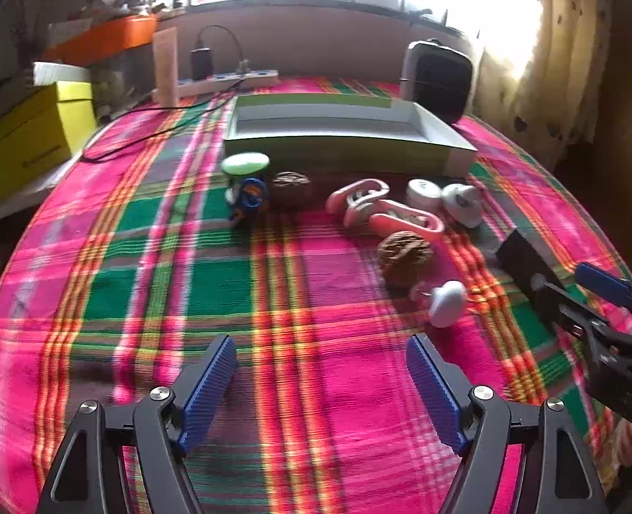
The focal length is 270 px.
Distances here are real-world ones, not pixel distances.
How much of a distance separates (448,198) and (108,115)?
0.576 metres

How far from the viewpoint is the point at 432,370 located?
8.3 cm

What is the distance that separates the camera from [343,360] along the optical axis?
12.1 centimetres

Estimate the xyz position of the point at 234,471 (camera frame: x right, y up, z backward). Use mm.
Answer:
(-34, -86, -82)

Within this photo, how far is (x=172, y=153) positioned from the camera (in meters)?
0.250

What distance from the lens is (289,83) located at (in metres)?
0.477

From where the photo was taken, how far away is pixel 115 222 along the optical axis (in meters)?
0.175

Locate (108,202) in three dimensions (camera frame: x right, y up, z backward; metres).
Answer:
(-0.188, 0.051, -0.192)

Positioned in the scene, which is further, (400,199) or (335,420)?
(400,199)

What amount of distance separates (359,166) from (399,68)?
612mm

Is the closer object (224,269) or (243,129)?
(224,269)

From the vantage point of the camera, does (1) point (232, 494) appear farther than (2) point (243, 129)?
No

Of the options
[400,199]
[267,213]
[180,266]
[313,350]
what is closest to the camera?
[313,350]

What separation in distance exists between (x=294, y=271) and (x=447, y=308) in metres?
0.086

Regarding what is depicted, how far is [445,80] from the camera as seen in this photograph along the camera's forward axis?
0.325m

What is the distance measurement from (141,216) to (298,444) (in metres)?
0.190

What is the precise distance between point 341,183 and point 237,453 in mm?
199

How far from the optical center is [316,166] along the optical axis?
219mm

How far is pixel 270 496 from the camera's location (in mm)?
76

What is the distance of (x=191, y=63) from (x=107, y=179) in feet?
1.132

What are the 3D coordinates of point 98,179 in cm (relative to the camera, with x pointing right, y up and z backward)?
(-23.6, 8.6, -21.9)

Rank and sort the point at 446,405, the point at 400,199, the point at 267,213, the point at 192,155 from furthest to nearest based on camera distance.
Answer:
the point at 192,155, the point at 400,199, the point at 267,213, the point at 446,405

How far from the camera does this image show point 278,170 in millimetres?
216
